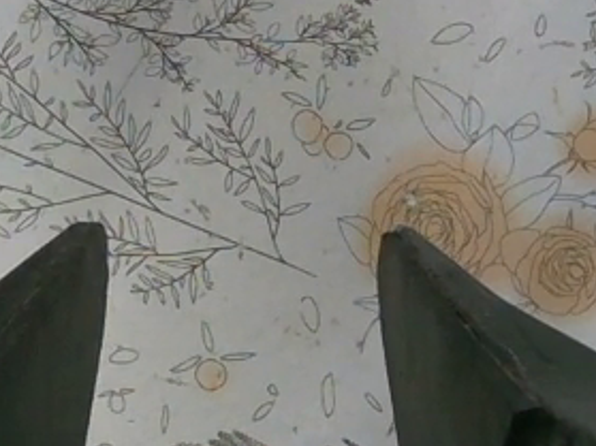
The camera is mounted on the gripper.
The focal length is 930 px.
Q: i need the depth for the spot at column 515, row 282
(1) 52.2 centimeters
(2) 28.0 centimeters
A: 2
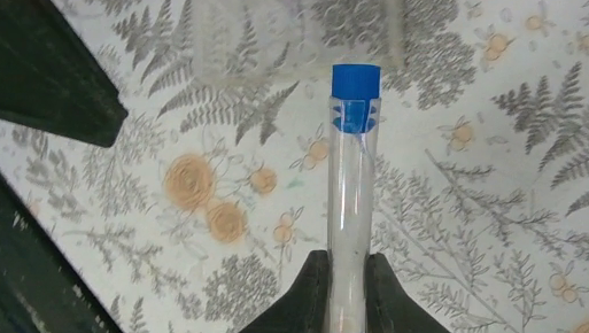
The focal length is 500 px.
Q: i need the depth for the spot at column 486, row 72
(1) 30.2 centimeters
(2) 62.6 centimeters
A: 1
